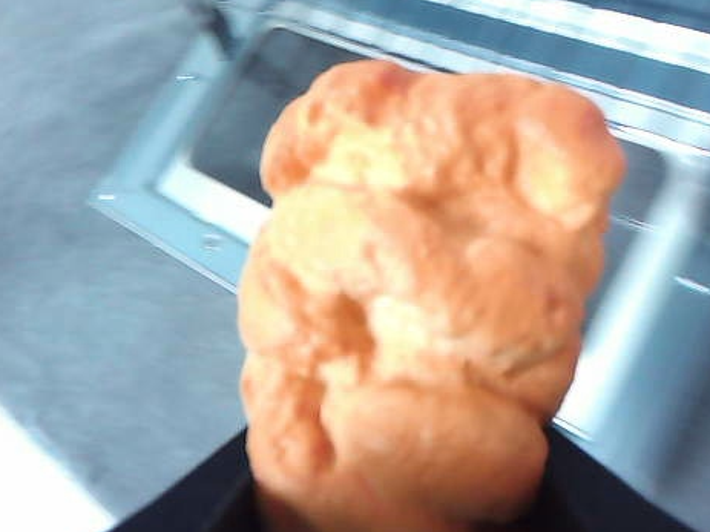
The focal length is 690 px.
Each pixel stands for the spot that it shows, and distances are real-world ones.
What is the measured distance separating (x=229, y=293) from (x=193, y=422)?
66 mm

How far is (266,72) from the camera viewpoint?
0.408 meters

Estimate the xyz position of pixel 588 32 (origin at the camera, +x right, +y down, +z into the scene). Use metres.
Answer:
(0.100, -0.101, 0.292)

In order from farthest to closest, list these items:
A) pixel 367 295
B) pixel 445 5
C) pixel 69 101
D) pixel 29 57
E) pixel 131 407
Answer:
pixel 29 57
pixel 69 101
pixel 131 407
pixel 445 5
pixel 367 295

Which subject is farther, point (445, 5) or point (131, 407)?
point (131, 407)

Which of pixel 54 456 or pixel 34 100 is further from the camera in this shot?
pixel 34 100

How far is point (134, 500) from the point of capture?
34.3cm

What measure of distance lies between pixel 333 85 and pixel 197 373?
28.0 cm

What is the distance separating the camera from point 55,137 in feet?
1.524

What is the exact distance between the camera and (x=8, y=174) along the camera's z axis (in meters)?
0.472

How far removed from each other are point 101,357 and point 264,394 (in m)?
0.322

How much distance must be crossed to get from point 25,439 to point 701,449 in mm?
333

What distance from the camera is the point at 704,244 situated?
273 millimetres

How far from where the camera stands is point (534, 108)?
9.2 cm

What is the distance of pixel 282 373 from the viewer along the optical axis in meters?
0.087

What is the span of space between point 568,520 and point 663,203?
0.766 ft

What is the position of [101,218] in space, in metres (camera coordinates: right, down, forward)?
(-0.150, -0.028, 0.421)

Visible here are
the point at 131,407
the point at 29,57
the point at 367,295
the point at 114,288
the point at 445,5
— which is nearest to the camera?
the point at 367,295

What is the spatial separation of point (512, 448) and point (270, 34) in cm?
37.9

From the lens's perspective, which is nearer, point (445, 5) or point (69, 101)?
point (445, 5)

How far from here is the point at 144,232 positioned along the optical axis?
40.2 cm

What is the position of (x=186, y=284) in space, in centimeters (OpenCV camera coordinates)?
(-9.0, 1.0, 37.7)

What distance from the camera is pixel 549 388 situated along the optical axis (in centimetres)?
8.6
